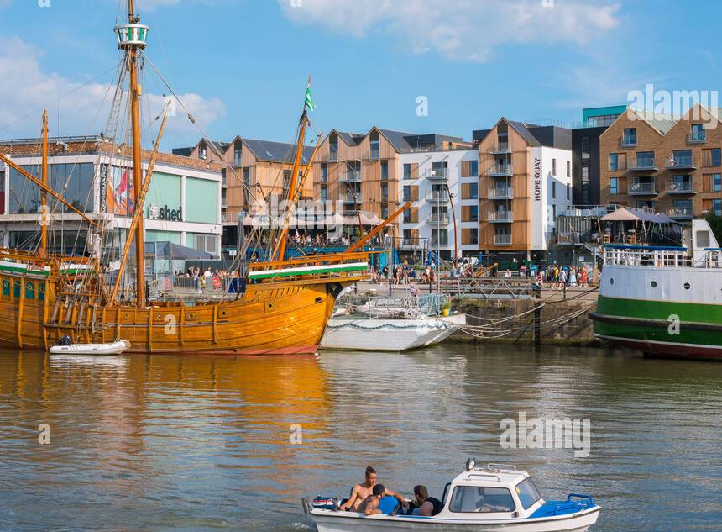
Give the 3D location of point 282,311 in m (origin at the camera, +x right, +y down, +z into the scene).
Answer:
(-4.10, 2.37, 56.10)

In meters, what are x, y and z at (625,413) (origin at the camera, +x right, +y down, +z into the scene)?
(9.17, 5.11, 38.16)

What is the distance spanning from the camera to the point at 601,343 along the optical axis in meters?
62.9

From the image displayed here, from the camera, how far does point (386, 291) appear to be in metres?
72.3

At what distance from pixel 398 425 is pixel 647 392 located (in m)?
13.4

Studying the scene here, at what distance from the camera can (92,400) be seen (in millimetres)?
39532

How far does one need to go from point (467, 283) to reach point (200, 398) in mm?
36200

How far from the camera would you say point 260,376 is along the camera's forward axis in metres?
48.2

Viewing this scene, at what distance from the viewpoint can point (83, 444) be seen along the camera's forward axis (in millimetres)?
30912

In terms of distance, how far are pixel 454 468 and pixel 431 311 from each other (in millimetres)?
35990

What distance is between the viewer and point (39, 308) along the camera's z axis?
58.3m

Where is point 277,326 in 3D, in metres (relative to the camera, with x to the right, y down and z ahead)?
(-4.38, 3.17, 56.28)

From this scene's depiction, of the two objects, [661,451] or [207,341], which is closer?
[661,451]

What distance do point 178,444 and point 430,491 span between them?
8.88 meters

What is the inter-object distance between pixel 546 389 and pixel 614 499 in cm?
1896

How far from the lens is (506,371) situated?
51.2m

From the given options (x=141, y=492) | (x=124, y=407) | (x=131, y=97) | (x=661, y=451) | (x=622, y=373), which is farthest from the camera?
(x=131, y=97)

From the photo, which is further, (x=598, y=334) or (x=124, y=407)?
(x=598, y=334)

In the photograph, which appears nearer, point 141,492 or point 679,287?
point 141,492

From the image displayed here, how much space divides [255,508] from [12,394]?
2054 centimetres

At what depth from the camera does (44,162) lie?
225ft

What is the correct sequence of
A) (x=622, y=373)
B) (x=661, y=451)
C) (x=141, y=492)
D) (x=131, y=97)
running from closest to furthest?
(x=141, y=492) → (x=661, y=451) → (x=622, y=373) → (x=131, y=97)

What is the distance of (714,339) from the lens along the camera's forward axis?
54.5 meters
